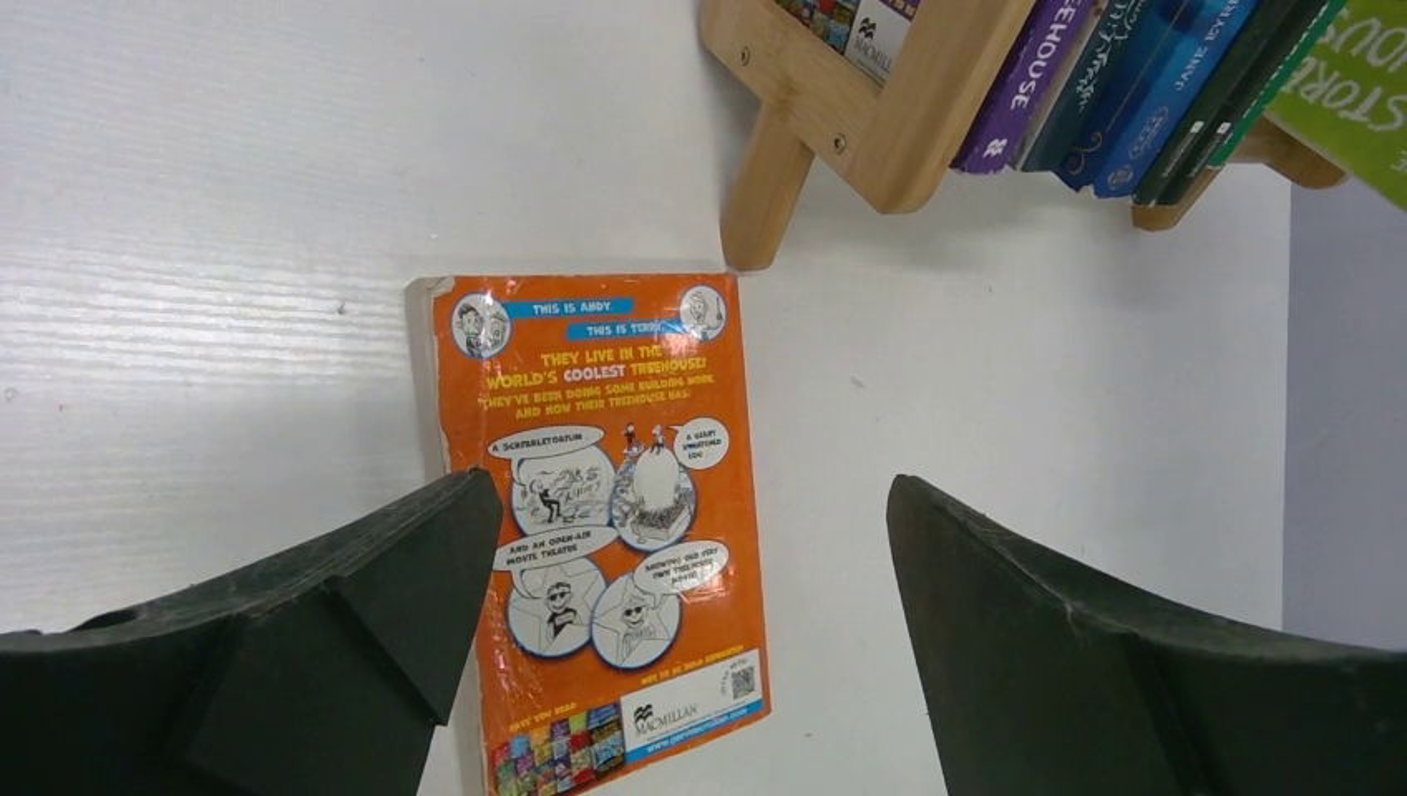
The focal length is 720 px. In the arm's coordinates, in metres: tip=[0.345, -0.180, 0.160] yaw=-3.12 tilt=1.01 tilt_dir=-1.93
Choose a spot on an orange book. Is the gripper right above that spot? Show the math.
Orange book: at (578, 368)
Spot straight below the gripper: (526, 456)
Offset right in the picture: about 0.019 m
Offset up in the picture: about 0.032 m
Picture right, in the arm's axes = (cos(yaw), sin(yaw)) = (cos(-3.12), sin(-3.12)) = (-1.000, -0.022)
Picture up, in the arm's axes = (-sin(yaw), cos(yaw)) = (0.022, -1.000)
Move = offset right * picture right + offset up * picture up = 0.019 * (-1.000, -0.022) + 0.032 * (0.022, -1.000) = (-0.018, -0.032) m
New position = tip + move = (0.345, -0.180) + (-0.018, -0.032) = (0.327, -0.212) m
Length of the move = sqrt((-0.018)^2 + (-0.032)^2) = 0.037 m
Lined up (within 0.02 m)? 0.037 >= 0.02, so no
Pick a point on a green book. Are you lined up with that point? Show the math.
Green book: at (1253, 92)
Spot straight below the gripper: (526, 456)
Offset right in the picture: about 0.217 m
Offset up in the picture: about 0.129 m
Picture right, in the arm's axes = (cos(yaw), sin(yaw)) = (cos(-3.12), sin(-3.12)) = (-1.000, -0.022)
Picture up, in the arm's axes = (-sin(yaw), cos(yaw)) = (0.022, -1.000)
Move = offset right * picture right + offset up * picture up = 0.217 * (-1.000, -0.022) + 0.129 * (0.022, -1.000) = (-0.214, -0.134) m
New position = tip + move = (0.345, -0.180) + (-0.214, -0.134) = (0.131, -0.314) m
Length of the move = sqrt((-0.214)^2 + (-0.134)^2) = 0.252 m
Lined up (within 0.02 m)? 0.252 >= 0.02, so no
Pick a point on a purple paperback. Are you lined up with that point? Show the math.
Purple paperback: at (1037, 53)
Spot straight below the gripper: (526, 456)
Offset right in the picture: about 0.118 m
Offset up in the picture: about 0.123 m
Picture right, in the arm's axes = (cos(yaw), sin(yaw)) = (cos(-3.12), sin(-3.12)) = (-1.000, -0.022)
Picture up, in the arm's axes = (-sin(yaw), cos(yaw)) = (0.022, -1.000)
Move = offset right * picture right + offset up * picture up = 0.118 * (-1.000, -0.022) + 0.123 * (0.022, -1.000) = (-0.115, -0.126) m
New position = tip + move = (0.345, -0.180) + (-0.115, -0.126) = (0.230, -0.306) m
Length of the move = sqrt((-0.115)^2 + (-0.126)^2) = 0.171 m
Lined up (within 0.02 m)? 0.171 >= 0.02, so no
